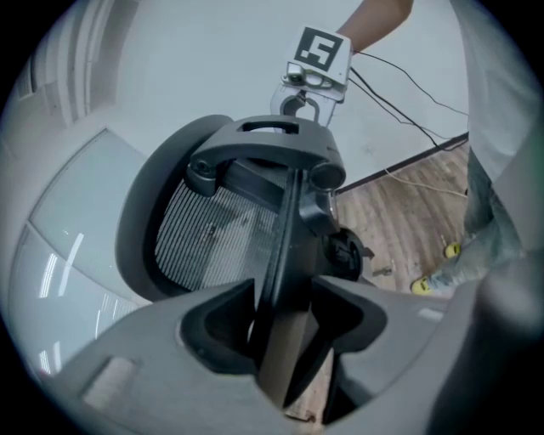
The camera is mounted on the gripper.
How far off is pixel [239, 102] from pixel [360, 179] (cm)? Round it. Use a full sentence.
Pixel [239, 102] lies at a distance from pixel [360, 179] of about 127 centimetres.

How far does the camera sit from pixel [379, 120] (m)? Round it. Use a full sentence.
Pixel [379, 120] sits 0.67 metres from the camera.

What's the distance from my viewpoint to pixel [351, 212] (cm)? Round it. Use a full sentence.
In this image, the depth of pixel [351, 212] is roughly 111 centimetres.

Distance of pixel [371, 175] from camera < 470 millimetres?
no

